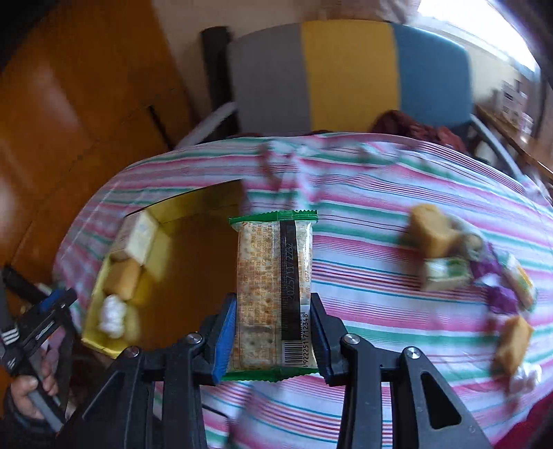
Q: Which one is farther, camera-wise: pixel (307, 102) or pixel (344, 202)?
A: pixel (307, 102)
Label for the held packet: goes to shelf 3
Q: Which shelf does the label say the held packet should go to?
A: The label says it should go to shelf 3.
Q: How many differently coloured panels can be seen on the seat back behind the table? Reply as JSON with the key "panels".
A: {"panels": 3}
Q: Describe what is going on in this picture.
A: A black gripper holds a clear packet with green ends over a table covered with a striped cloth, with an open box to the left and assorted small items to the right.
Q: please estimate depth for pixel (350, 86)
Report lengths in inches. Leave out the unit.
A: 25.6
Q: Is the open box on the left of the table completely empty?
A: No, it has some items in it.
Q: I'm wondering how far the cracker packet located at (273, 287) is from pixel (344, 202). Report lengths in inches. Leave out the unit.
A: 10.0
